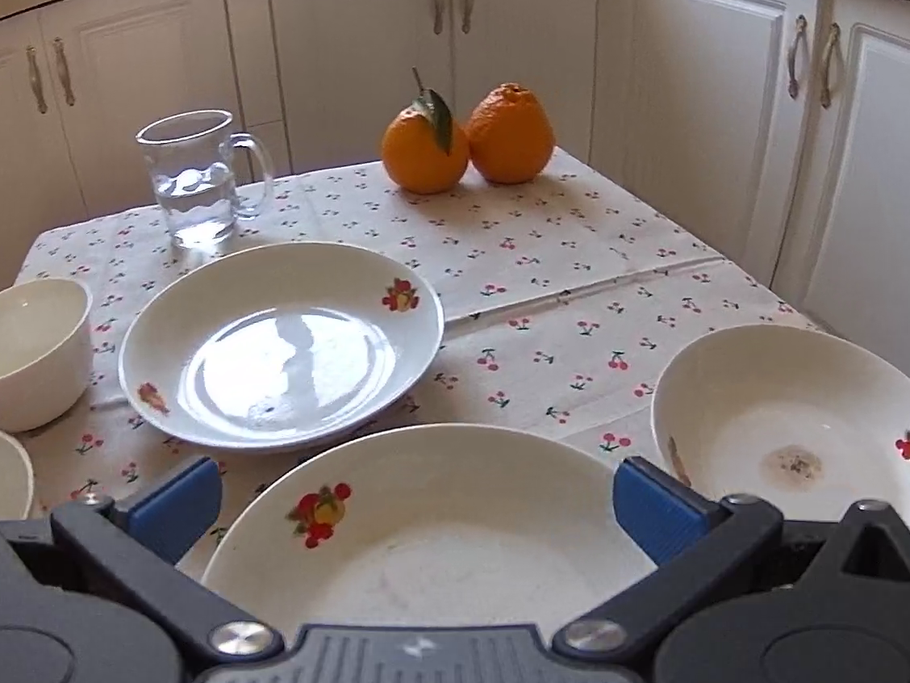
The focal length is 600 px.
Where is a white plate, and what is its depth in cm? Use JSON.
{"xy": [279, 346], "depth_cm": 35.7}
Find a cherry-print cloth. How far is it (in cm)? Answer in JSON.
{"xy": [570, 291], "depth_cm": 39.3}
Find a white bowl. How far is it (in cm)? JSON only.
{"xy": [23, 379], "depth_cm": 26.4}
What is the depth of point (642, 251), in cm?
44.4
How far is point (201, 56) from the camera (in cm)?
104.4
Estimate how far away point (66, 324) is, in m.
0.333
